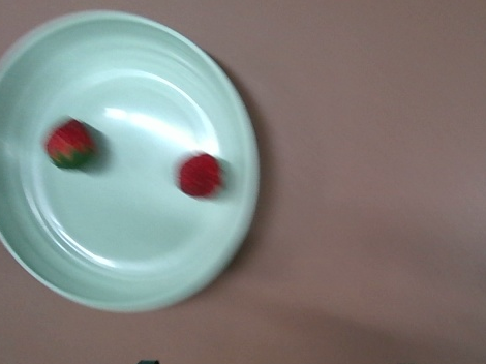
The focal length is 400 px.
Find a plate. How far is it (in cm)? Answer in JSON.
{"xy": [32, 263], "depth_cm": 28.8}
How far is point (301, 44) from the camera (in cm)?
27.3
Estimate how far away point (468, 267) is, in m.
0.283
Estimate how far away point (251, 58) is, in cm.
27.7
